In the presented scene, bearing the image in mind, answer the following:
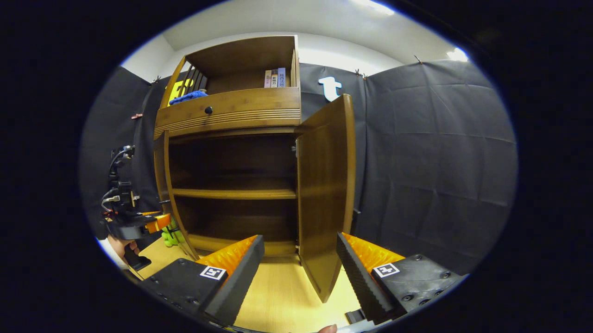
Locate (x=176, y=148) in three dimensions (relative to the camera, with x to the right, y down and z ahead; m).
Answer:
(-0.573, -0.115, 0.523)

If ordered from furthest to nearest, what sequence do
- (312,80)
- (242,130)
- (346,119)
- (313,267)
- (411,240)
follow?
1. (312,80)
2. (411,240)
3. (242,130)
4. (313,267)
5. (346,119)

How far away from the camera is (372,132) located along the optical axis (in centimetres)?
106.7

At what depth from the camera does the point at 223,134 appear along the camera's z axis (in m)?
0.413

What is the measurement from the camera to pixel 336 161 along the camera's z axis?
0.186m

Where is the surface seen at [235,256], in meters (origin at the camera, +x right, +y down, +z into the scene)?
(-0.051, 0.080, 0.094)

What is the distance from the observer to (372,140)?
1068 millimetres

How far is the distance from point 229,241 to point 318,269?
46.9 cm

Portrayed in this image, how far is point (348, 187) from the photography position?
16.0cm

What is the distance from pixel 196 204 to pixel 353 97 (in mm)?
1469

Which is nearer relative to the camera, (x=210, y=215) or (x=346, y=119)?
(x=346, y=119)

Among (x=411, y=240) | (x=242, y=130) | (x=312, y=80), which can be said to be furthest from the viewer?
(x=312, y=80)

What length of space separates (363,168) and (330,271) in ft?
3.555

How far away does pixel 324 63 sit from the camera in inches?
40.28

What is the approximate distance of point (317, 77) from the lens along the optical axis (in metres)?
1.012

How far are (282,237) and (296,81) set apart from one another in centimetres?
73.6

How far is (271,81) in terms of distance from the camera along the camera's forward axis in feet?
2.023

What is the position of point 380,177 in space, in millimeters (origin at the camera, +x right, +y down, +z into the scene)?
(629, 66, 999)

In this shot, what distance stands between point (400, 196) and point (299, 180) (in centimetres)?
81.3

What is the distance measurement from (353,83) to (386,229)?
1429 millimetres

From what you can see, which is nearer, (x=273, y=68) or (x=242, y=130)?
(x=242, y=130)

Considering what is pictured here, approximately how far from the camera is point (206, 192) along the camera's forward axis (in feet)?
1.518
